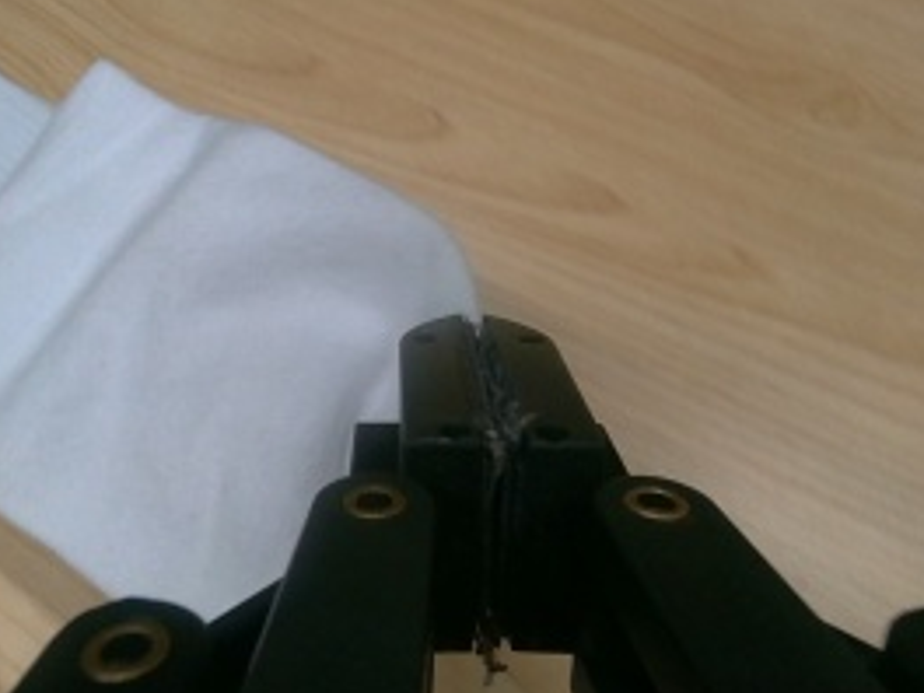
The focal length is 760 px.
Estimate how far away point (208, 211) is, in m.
0.179
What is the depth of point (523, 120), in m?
0.204
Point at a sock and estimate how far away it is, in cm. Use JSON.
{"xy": [131, 362], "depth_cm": 16.9}
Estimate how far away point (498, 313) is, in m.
0.180
